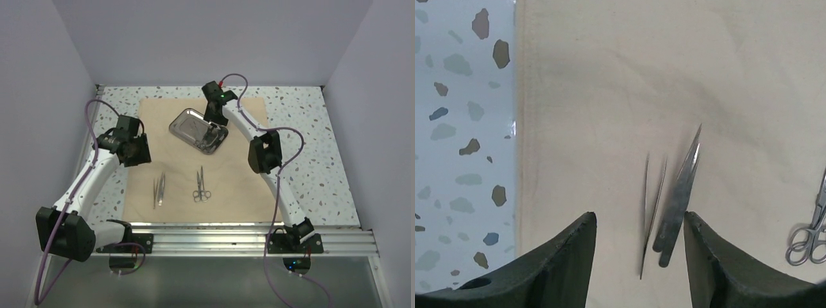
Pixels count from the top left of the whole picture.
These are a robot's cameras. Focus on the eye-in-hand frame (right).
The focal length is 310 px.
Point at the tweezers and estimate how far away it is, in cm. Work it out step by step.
Pixel: (676, 202)
Edges: (670, 192), (689, 199)
Apparent span = √((689 - 670)² + (199 - 192)²) = 20 px
True span ≈ 1.9 cm
Depth = focal length × true span / apparent span = 310 × 1.9 / 20 = 29.4 cm
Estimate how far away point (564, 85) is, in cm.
24.3
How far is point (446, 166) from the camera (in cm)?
25.4
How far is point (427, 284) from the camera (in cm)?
28.9
